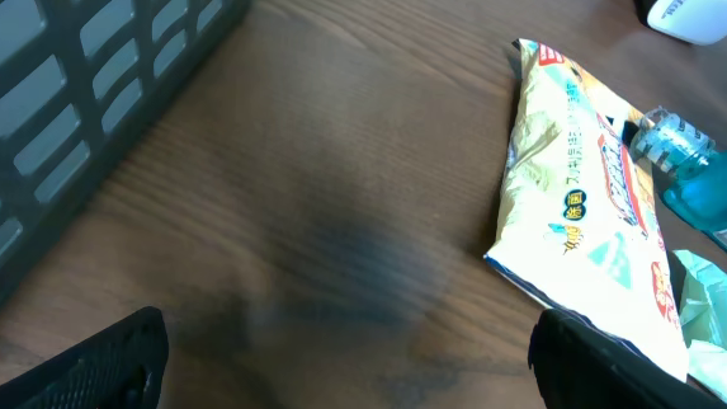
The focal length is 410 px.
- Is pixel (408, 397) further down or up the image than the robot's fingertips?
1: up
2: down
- 2
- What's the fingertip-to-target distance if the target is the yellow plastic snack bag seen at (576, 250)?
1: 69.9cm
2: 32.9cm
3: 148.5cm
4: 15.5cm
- 4
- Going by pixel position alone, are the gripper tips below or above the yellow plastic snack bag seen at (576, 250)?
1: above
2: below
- 2
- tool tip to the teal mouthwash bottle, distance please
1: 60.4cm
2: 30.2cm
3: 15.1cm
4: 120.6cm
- 2
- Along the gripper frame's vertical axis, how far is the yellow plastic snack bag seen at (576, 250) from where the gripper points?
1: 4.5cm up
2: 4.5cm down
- 2
